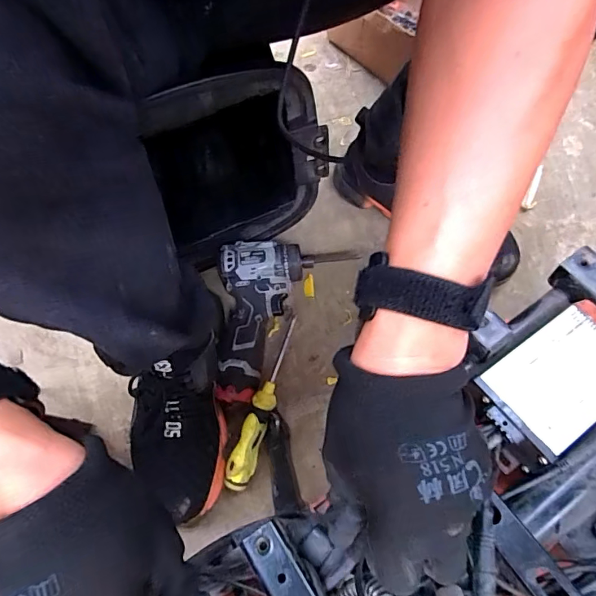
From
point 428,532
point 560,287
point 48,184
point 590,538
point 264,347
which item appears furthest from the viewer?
point 264,347

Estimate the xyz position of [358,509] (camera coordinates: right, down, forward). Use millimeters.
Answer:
(34, 117, 240)

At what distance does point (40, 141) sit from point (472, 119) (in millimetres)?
167

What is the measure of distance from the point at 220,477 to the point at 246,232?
0.995 ft

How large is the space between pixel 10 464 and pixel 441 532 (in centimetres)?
19.3

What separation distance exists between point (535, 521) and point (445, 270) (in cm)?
18.7

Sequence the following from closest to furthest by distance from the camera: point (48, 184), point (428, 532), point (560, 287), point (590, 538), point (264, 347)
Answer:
1. point (48, 184)
2. point (428, 532)
3. point (590, 538)
4. point (560, 287)
5. point (264, 347)

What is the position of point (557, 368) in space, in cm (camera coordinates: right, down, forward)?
(17.9, 4.9, 29.7)

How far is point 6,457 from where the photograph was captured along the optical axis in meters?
0.20

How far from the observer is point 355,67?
717 mm

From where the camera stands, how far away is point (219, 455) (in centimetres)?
49.4

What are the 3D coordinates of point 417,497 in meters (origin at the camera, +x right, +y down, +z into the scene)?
(0.055, 0.091, 0.196)

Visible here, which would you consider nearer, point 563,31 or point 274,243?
point 563,31

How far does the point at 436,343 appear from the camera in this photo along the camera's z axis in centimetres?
21.4

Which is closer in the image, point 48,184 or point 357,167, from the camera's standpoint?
point 48,184

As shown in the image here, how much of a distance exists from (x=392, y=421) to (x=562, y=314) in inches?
7.58

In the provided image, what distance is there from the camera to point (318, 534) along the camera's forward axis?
0.27 m

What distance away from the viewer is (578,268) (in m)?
0.33

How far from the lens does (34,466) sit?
0.20m

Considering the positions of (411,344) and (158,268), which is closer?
(411,344)

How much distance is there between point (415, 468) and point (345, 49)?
69.6 centimetres

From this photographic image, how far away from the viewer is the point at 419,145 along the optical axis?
0.21 m

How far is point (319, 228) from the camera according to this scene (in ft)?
2.01
